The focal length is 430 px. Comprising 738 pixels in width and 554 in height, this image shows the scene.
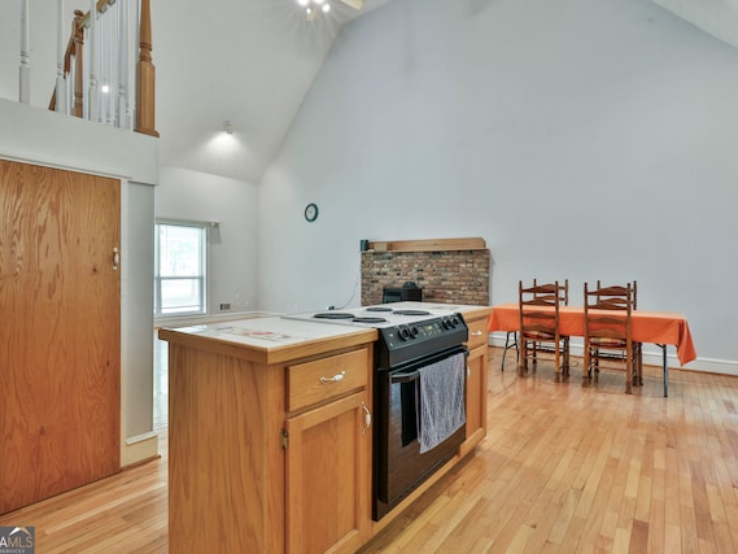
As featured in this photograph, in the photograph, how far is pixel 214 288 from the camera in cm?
867

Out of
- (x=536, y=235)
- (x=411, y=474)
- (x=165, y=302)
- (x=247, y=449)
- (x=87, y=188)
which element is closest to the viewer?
(x=247, y=449)

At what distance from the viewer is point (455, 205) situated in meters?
6.61

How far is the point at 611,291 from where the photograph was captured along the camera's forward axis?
412cm

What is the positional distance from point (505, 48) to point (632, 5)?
5.08 feet

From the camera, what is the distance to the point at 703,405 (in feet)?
11.8

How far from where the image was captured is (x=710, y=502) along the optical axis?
209 cm

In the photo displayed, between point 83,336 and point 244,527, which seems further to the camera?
point 83,336

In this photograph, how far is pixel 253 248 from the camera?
9410 millimetres

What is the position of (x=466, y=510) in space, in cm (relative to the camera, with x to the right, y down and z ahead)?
(46, 110, 202)

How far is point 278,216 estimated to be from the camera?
30.0 ft

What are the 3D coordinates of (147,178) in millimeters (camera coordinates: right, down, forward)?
(-1298, -576, 2502)

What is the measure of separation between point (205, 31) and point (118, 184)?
17.4ft

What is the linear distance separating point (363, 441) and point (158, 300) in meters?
7.37

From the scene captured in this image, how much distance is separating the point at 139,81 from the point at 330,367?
2187 mm

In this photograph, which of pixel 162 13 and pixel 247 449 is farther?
pixel 162 13

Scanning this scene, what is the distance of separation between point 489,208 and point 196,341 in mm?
5464

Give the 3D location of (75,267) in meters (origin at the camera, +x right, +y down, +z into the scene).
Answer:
(-1.51, -0.05, 2.21)

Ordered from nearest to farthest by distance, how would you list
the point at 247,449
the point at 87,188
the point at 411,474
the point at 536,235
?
the point at 247,449 → the point at 411,474 → the point at 87,188 → the point at 536,235

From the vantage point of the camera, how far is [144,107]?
2554mm

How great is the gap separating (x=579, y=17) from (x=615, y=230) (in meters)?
2.76

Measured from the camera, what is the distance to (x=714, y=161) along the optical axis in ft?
15.3
